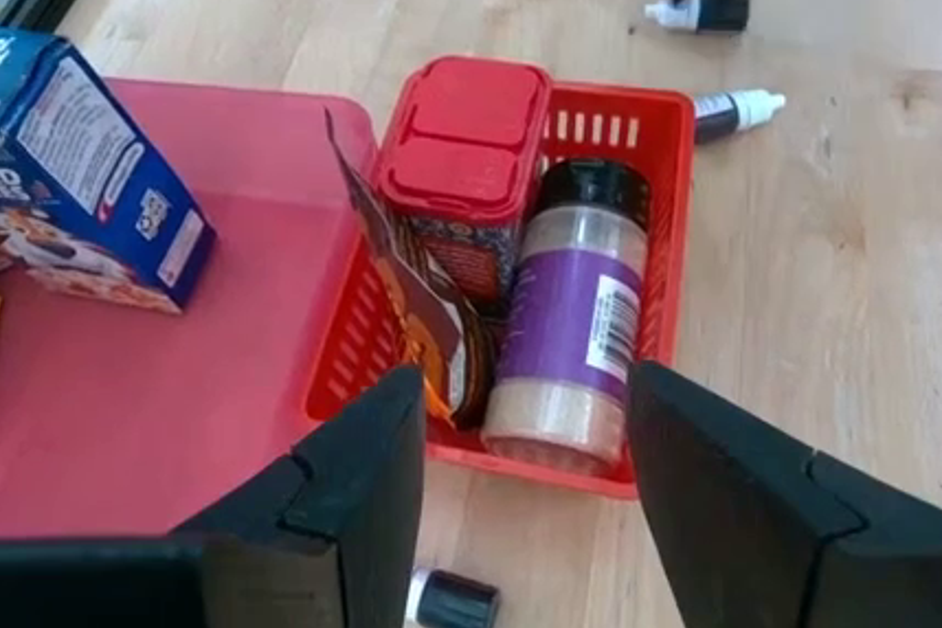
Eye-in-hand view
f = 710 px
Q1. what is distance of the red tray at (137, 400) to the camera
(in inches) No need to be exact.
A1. Roughly 12 inches.

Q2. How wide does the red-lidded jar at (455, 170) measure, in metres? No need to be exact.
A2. Roughly 0.05 metres.

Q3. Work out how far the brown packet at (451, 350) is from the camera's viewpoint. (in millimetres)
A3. Roughly 187 millimetres.

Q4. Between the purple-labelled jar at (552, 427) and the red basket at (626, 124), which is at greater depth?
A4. The red basket.

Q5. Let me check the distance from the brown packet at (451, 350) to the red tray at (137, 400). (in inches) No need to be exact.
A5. Roughly 7 inches.

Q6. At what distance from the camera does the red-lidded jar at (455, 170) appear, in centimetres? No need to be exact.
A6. Roughly 23 centimetres.

